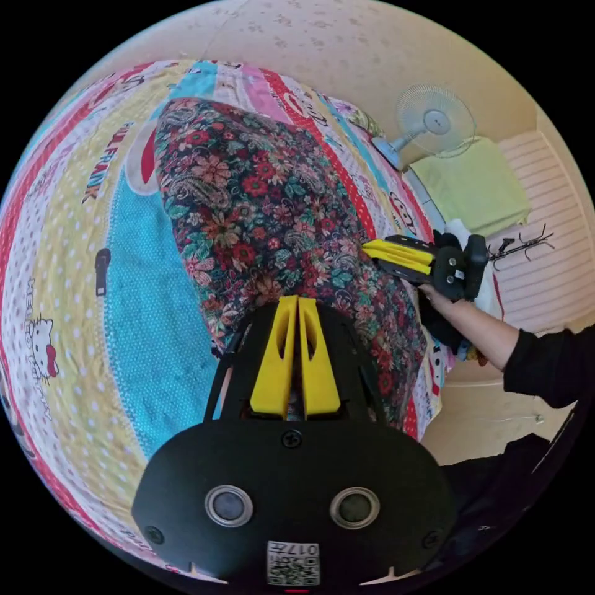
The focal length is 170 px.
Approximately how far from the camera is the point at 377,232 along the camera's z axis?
1.002ft

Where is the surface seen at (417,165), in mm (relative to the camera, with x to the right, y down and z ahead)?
(1091, -1275, 1082)

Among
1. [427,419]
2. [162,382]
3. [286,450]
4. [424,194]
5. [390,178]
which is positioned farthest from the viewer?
[424,194]

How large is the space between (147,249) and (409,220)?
0.659 m

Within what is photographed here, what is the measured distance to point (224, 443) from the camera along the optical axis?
0.139ft

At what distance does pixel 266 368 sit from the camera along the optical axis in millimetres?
75

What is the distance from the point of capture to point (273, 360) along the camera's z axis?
7.9cm

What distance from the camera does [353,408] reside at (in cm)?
6.0

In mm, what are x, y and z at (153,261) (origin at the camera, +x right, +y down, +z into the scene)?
(-112, -32, 103)

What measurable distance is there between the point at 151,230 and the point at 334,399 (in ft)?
0.562

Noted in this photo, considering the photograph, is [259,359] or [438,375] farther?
[438,375]

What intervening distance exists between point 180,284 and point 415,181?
191.5 cm

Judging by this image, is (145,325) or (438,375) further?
(438,375)

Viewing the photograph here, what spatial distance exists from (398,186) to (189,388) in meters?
0.859

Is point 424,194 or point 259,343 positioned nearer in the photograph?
point 259,343

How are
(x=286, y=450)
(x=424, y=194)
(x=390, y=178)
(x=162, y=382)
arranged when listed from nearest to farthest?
(x=286, y=450) → (x=162, y=382) → (x=390, y=178) → (x=424, y=194)

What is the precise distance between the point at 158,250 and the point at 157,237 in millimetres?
12

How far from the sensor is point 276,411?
0.197 ft

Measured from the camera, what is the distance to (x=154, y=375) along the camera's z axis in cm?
9.2

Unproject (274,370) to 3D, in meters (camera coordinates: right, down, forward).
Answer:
(-0.011, 0.030, 0.075)

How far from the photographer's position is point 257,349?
0.274ft

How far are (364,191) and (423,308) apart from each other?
30.7cm

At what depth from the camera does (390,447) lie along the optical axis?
4.1 cm
